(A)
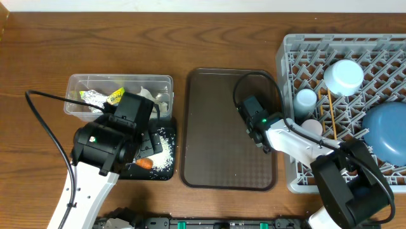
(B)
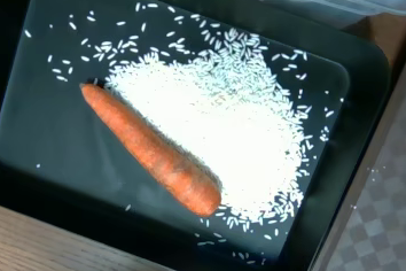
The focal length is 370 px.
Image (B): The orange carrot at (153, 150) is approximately 0.9 in in width.
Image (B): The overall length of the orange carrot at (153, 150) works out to 5.3 in.
